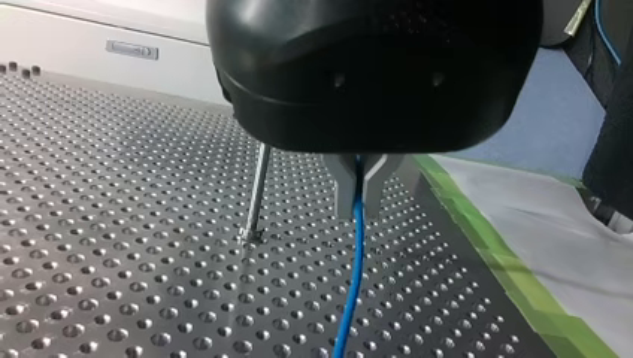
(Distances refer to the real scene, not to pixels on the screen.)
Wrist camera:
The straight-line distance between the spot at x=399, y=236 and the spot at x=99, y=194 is 24.3 cm.
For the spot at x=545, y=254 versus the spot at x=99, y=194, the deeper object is the spot at x=545, y=254.
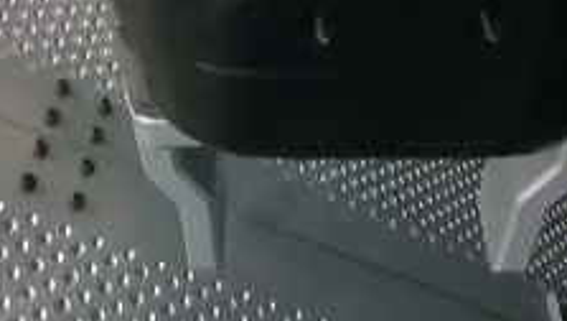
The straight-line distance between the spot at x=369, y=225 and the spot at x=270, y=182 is 9.0 cm.
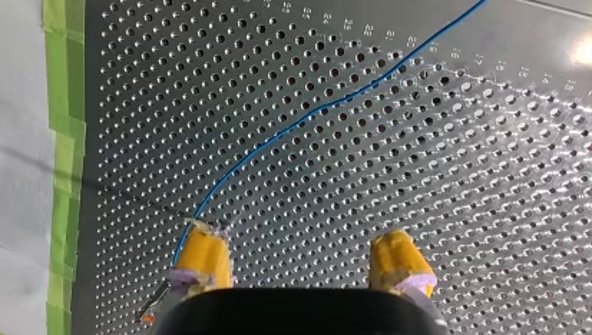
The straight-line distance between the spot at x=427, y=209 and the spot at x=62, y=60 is 43.8 cm.
